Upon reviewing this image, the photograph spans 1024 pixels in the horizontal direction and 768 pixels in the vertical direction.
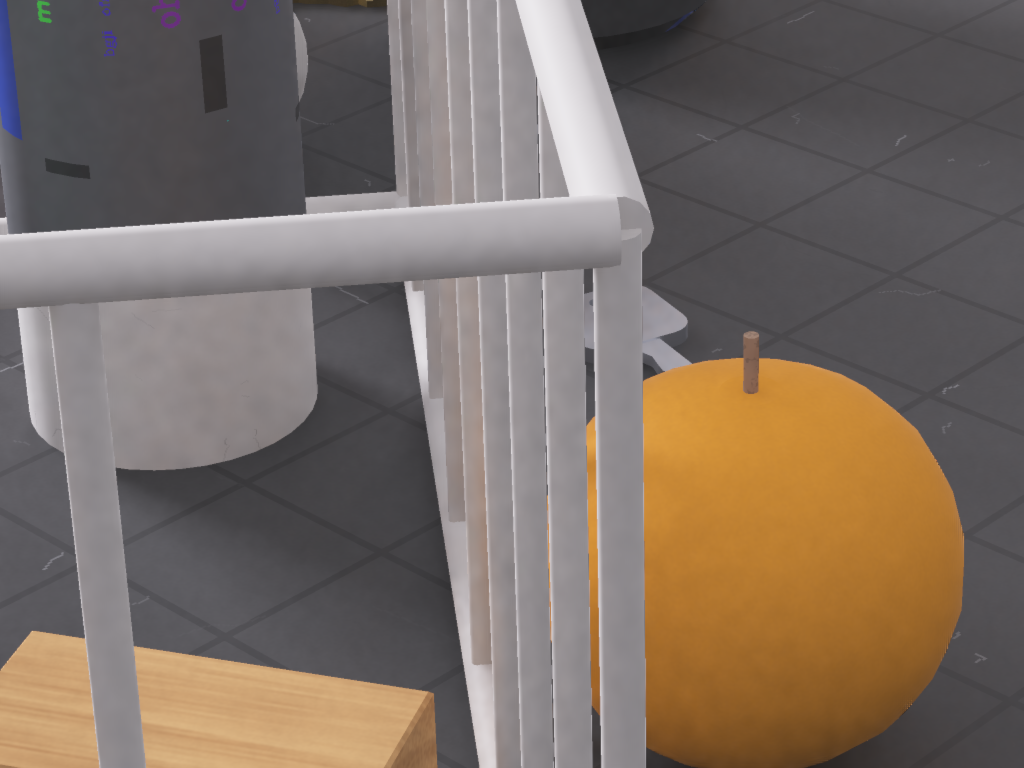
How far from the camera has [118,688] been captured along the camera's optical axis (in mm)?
302

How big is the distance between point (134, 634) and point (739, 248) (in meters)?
0.196

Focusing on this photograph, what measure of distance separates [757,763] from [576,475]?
0.161 m

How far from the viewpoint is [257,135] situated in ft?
1.953

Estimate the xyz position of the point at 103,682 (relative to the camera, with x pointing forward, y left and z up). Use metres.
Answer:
(0.301, 0.040, -0.029)

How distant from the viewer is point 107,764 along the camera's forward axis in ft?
1.004

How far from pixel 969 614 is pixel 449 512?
99 millimetres

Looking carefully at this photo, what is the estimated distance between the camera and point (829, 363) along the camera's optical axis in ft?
2.133

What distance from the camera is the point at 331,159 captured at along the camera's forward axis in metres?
0.749

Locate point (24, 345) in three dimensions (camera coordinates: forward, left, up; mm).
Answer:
(626, 99, 8)

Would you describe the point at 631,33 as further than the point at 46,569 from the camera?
Yes

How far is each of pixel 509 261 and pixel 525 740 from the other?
159 mm

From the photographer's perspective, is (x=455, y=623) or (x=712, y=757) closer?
(x=712, y=757)

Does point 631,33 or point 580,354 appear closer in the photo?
point 580,354

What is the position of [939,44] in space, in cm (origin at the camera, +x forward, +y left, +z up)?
(80.2, -11.1, 8.8)

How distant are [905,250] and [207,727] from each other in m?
0.267

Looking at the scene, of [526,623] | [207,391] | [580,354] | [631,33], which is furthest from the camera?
[631,33]

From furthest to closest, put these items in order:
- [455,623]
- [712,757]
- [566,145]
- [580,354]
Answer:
1. [455,623]
2. [712,757]
3. [580,354]
4. [566,145]

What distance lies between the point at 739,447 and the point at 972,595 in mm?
97

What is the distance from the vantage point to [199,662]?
0.499 m

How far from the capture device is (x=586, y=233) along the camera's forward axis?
0.926 feet

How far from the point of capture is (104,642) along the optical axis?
29.9cm

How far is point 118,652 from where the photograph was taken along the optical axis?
300 mm
